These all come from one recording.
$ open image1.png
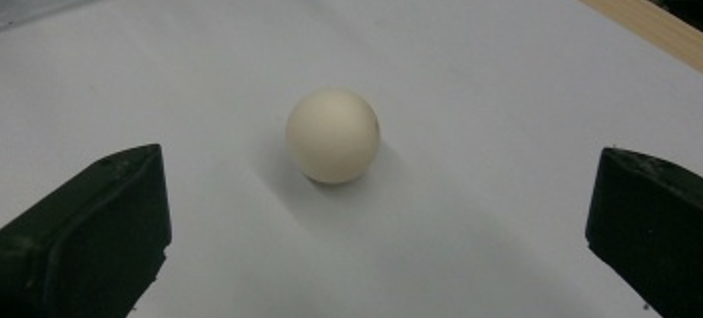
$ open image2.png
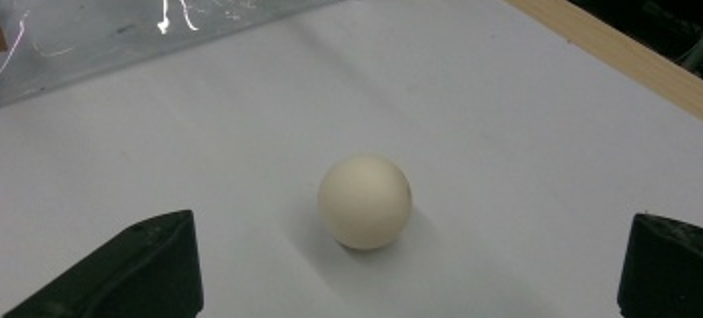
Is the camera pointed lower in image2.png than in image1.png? no
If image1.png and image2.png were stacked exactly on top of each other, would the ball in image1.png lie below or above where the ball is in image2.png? above
